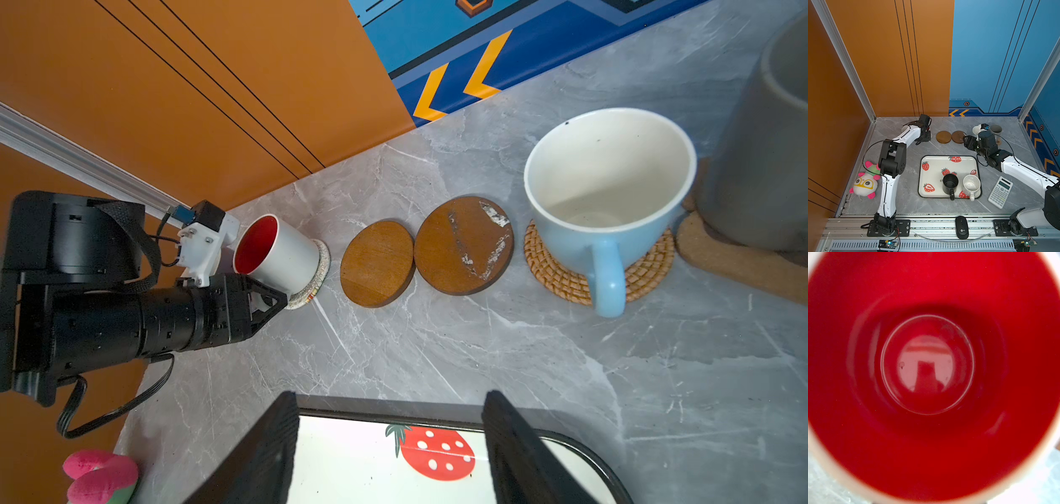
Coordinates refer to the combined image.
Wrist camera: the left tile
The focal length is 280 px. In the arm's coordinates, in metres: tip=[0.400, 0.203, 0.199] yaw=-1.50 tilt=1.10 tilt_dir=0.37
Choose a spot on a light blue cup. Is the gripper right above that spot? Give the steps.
Light blue cup: at (603, 187)
Going straight down, the gripper lands at: (505, 418)
Gap right in the picture ≈ 0.113 m
Gap up in the picture ≈ 0.144 m
Picture right, in the arm's axes = (cos(yaw), sin(yaw)) = (cos(-1.50), sin(-1.50)) = (0.071, -0.997)
Picture up, in the arm's axes = (-sin(yaw), cos(yaw)) = (0.997, 0.071)
Move = gap right × picture right + gap up × picture up = 0.113 × (0.071, -0.997) + 0.144 × (0.997, 0.071) = (0.152, -0.102) m
Goal = tip + move = (0.400, 0.203) + (0.152, -0.102) = (0.552, 0.101) m
Distance to move = √(0.152² + (-0.102)²) = 0.183 m
Lined up (within 0.02 m)? 0.183 ≥ 0.02, so no
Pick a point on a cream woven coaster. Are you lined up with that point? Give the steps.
Cream woven coaster: at (321, 270)
Going straight down, the gripper lands at: (505, 418)
Gap right in the picture ≈ -0.218 m
Gap up in the picture ≈ 0.178 m
Picture right, in the arm's axes = (cos(yaw), sin(yaw)) = (cos(-1.50), sin(-1.50)) = (0.071, -0.997)
Picture up, in the arm's axes = (-sin(yaw), cos(yaw)) = (0.997, 0.071)
Move = gap right × picture right + gap up × picture up = -0.218 × (0.071, -0.997) + 0.178 × (0.997, 0.071) = (0.162, 0.230) m
Goal = tip + move = (0.400, 0.203) + (0.162, 0.230) = (0.562, 0.433) m
Distance to move = √(0.162² + 0.230²) = 0.281 m
Lined up (within 0.02 m)? 0.281 ≥ 0.02, so no
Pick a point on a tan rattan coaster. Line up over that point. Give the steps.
Tan rattan coaster: at (646, 275)
Going straight down, the gripper lands at: (505, 418)
Gap right in the picture ≈ 0.126 m
Gap up in the picture ≈ 0.088 m
Picture right, in the arm's axes = (cos(yaw), sin(yaw)) = (cos(-1.50), sin(-1.50)) = (0.071, -0.997)
Picture up, in the arm's axes = (-sin(yaw), cos(yaw)) = (0.997, 0.071)
Move = gap right × picture right + gap up × picture up = 0.126 × (0.071, -0.997) + 0.088 × (0.997, 0.071) = (0.097, -0.119) m
Goal = tip + move = (0.400, 0.203) + (0.097, -0.119) = (0.497, 0.084) m
Distance to move = √(0.097² + (-0.119)²) = 0.154 m
Lined up before the move (within 0.02 m)? 0.154 ≥ 0.02, so no
